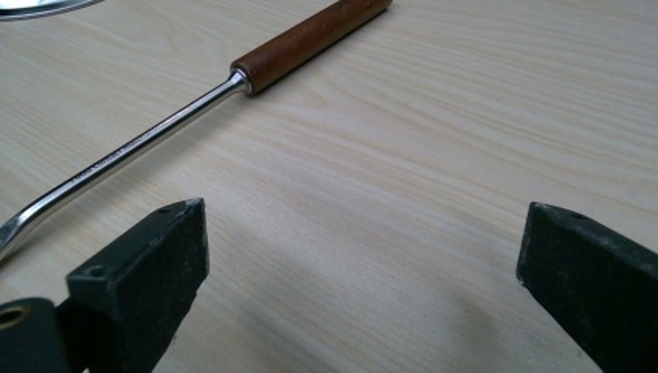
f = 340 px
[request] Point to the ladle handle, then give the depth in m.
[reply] <311, 39>, 0.183 m
